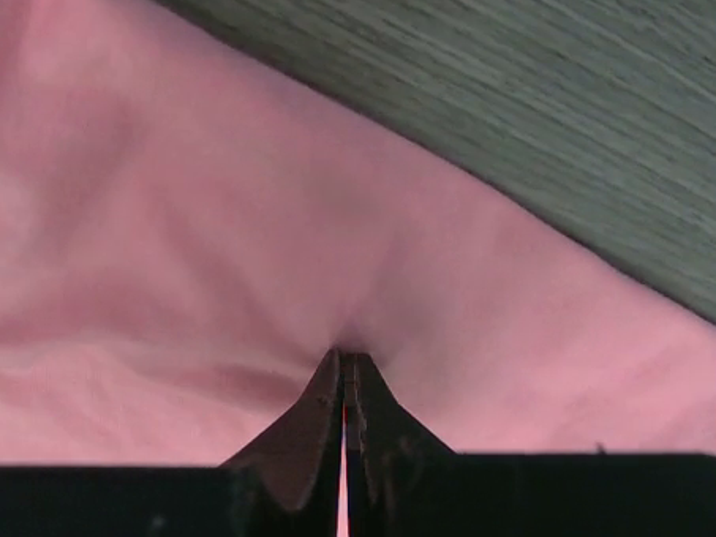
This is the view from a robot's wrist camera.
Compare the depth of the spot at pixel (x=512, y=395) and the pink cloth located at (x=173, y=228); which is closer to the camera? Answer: the pink cloth located at (x=173, y=228)
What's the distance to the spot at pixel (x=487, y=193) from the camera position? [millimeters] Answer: 136mm
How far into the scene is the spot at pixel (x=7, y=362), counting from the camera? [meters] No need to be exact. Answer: 0.14m
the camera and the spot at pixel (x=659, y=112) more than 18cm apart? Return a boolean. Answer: false
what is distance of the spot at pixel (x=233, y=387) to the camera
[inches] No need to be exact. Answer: 6in
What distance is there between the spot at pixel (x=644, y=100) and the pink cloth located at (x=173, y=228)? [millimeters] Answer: 103mm
